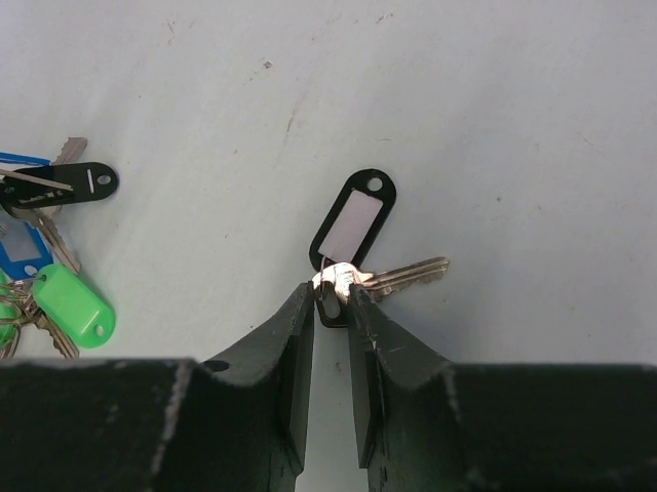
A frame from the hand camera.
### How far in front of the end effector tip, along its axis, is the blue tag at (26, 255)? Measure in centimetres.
4

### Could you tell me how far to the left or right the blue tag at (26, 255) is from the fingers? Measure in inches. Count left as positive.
+6

